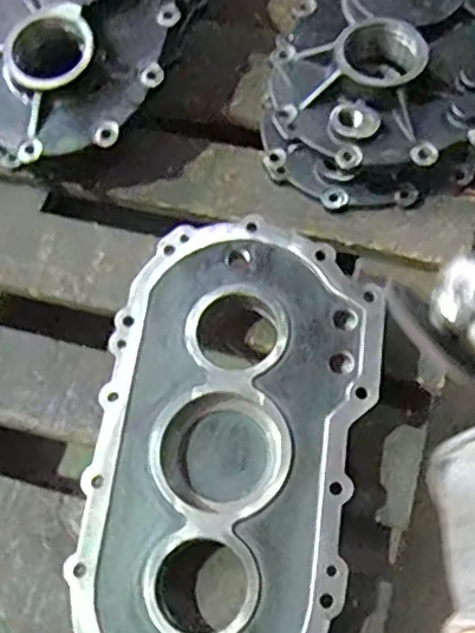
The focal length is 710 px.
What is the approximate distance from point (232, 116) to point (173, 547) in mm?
457

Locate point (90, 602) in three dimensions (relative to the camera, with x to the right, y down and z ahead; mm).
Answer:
(-113, 221, 543)

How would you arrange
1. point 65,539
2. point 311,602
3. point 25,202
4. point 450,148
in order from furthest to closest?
1. point 25,202
2. point 450,148
3. point 65,539
4. point 311,602

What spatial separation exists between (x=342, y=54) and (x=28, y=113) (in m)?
0.30

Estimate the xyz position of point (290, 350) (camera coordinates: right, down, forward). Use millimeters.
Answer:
(46, 29, 606)

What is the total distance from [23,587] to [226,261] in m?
0.33

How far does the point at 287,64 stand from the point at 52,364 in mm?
371

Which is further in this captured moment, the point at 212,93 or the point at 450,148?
the point at 212,93

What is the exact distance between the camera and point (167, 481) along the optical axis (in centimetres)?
58.3

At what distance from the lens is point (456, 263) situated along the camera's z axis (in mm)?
483

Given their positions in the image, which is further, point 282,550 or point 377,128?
point 377,128

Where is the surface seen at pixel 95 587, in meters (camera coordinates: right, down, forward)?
(-0.110, 0.211, 0.548)

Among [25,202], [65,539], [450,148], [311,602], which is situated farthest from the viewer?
[25,202]

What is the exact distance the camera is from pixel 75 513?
60.7 cm

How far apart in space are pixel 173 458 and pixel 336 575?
0.17 m

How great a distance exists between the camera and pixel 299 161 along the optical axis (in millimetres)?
714

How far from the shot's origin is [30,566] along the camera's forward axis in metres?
0.60

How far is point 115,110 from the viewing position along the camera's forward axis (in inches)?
27.09

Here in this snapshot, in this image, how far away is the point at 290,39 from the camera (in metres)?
0.72

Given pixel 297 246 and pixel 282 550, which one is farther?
pixel 297 246

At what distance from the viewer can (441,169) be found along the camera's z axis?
690 millimetres

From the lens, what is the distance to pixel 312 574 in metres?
0.53

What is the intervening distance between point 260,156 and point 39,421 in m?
0.34
